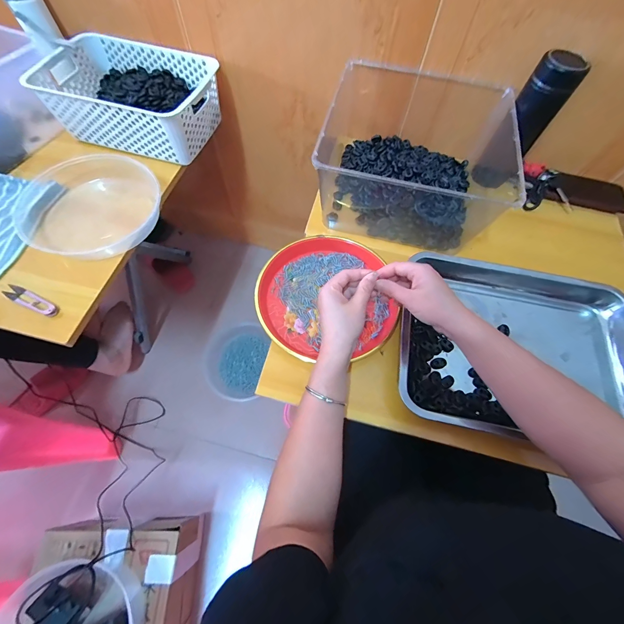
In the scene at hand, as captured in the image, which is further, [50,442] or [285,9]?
[50,442]

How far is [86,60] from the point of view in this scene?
2.251 ft

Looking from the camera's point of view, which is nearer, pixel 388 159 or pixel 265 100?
pixel 388 159

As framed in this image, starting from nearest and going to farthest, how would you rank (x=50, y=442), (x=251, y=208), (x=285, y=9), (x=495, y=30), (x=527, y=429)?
(x=527, y=429) < (x=495, y=30) < (x=285, y=9) < (x=50, y=442) < (x=251, y=208)

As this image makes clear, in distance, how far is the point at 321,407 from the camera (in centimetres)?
33.6

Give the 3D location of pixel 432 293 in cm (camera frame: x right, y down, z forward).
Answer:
(14.6, -2.2, 35.9)

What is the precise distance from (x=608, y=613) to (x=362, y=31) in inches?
32.56

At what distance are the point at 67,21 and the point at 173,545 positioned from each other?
1193mm

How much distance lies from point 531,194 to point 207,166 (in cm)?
85.5

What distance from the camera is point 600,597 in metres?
0.250

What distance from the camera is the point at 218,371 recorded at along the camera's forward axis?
34.39 inches

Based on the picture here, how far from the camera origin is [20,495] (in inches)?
30.84

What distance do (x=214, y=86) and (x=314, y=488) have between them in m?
0.772

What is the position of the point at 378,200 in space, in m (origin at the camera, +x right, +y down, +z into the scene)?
(0.125, -0.211, 0.560)

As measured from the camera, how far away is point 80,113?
60.1 centimetres

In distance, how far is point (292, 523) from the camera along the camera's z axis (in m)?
0.298

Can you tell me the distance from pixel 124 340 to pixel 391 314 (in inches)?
30.88

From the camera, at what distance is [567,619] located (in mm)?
254

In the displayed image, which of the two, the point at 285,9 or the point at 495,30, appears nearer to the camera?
the point at 495,30

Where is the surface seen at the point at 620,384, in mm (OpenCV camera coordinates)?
(499, 117, 481)

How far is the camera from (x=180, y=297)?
1.072 m

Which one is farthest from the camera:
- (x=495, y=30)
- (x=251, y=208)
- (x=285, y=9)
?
(x=251, y=208)

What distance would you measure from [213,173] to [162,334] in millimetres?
549
